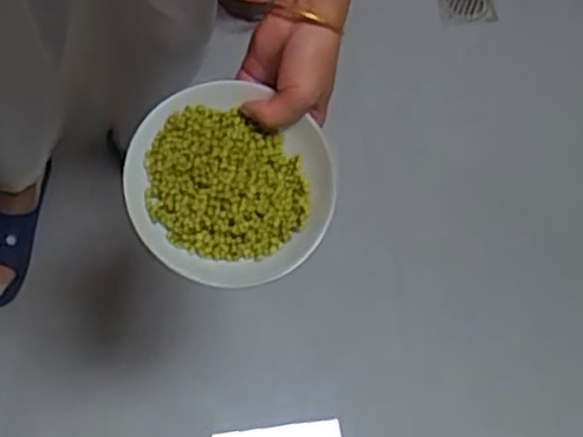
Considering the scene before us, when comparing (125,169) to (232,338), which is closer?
(125,169)

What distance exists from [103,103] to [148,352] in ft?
1.238

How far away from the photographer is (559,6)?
1424 millimetres

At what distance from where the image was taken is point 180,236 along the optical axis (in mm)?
579

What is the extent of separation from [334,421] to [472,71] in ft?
2.157

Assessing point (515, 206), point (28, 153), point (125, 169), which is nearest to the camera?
point (125, 169)

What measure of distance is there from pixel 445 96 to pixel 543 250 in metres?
0.311

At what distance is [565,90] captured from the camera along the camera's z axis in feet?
4.463

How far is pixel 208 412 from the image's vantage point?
112.6cm

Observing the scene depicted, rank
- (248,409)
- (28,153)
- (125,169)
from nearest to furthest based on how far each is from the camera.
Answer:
(125,169), (28,153), (248,409)

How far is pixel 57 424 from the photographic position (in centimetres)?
111.4

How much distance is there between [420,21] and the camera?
1.406m

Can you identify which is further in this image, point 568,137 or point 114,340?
point 568,137

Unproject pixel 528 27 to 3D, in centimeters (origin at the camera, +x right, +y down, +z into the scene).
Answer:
(42.6, -34.5, 140.9)

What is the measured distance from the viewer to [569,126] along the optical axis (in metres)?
1.336

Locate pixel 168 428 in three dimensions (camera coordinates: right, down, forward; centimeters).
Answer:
(-17.7, 30.0, 111.1)

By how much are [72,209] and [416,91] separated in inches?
24.86

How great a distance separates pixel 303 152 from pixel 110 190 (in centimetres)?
68.8

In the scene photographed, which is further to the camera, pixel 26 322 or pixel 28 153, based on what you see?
pixel 26 322

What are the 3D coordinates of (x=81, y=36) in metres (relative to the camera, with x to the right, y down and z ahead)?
(-0.275, -0.238, 0.978)

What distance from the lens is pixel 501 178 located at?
1323 mm

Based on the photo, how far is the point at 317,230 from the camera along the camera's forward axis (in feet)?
1.872

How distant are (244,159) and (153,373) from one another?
0.648 m
